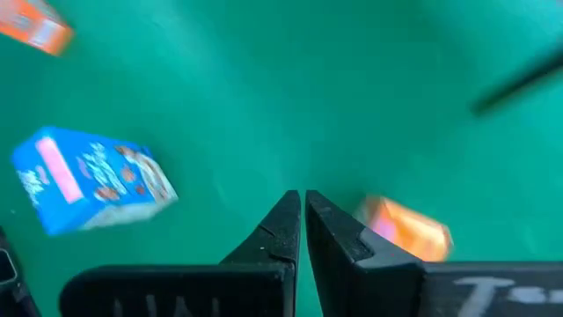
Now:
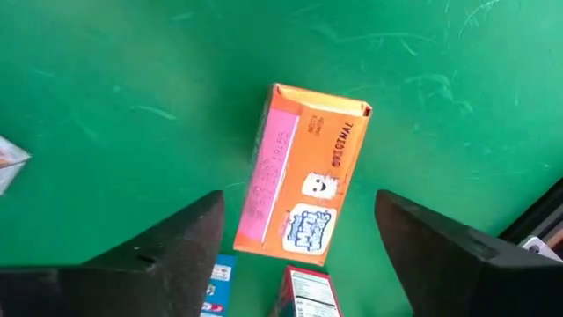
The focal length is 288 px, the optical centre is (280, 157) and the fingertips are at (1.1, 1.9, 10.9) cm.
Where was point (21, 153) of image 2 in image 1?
[173, 193]
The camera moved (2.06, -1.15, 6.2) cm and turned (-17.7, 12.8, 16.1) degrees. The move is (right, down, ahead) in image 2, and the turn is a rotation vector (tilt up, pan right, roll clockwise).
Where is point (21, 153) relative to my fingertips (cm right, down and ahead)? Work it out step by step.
Same point in image 1: (173, 193)
Lens distortion: small
Without the rotation = (173, 193) rotated by (17.7, -12.8, -16.1) degrees = (97, 145)
Disparity in x = 97 - 21 = 76 px
Pixels from centre = 97 - 280 = -183 px
Depth = (focal length * move right - pixels from centre * move ahead) / disparity = (288 * 2.06 - (-183) * 6.2) / 76 = (593.28 - (-1134.6)) / 76 = 1727.88 / 76 = 22.7 cm
Right of the camera ~ -20.7 cm
Down from the camera ~ -0.3 cm
Offset = (right, down, depth) - fingertips = (-20.7, -0.3, 22.7) - (1.1, 1.9, 10.9) = (-21.8, -2.2, 11.8) cm
Between the fingers? no
